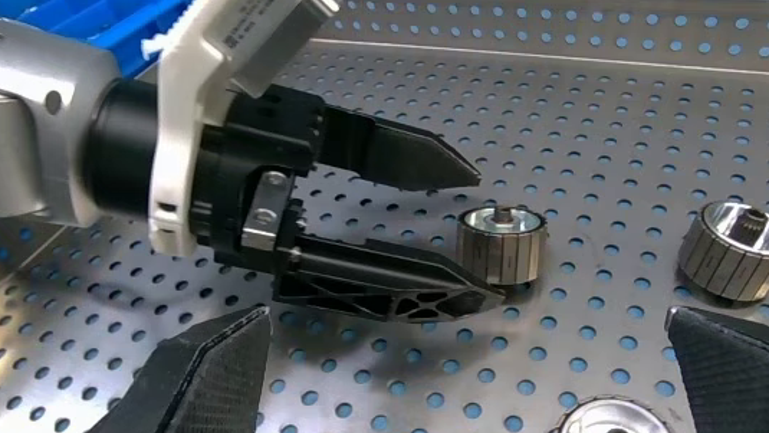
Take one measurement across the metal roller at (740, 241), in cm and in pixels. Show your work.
True size ≈ 3.6 cm
Endpoints: (714, 295), (757, 209)
Size in pixels = sqrt((757 - 714)^2 + (295 - 209)^2) = 96 px
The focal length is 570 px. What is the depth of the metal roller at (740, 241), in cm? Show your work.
Distance = focal length * true size / size in pixels = 570 * 3.6 / 96 = 21.4 cm
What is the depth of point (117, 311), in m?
0.257
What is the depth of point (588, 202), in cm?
26.1
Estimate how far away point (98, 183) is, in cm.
17.8
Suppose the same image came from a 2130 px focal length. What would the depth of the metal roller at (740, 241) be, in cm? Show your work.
Distance = focal length * true size / size in pixels = 2130 * 3.6 / 96 = 79.9 cm
